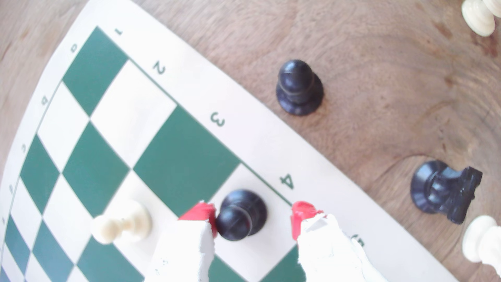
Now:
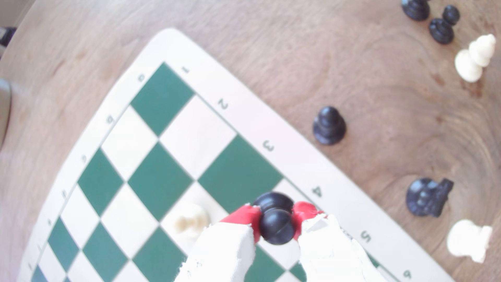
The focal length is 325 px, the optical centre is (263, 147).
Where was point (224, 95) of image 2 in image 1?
[160, 56]
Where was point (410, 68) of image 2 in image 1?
[408, 14]
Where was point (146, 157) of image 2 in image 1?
[78, 142]
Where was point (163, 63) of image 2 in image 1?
[96, 28]
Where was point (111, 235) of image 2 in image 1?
[54, 236]
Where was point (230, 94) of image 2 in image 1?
[167, 54]
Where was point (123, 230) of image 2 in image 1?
[64, 230]
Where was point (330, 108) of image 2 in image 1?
[298, 62]
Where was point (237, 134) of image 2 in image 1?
[177, 105]
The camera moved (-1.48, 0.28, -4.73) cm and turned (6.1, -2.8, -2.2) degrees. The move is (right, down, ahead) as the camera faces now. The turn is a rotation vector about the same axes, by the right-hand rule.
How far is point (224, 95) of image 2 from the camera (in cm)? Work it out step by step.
Match in image 1: (160, 56)
Lens distortion: too large to triangulate
Estimated depth ≈ 18.6 cm
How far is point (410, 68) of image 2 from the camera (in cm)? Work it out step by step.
Match in image 1: (408, 14)
Lens distortion: too large to triangulate
Estimated depth ≈ 16.6 cm
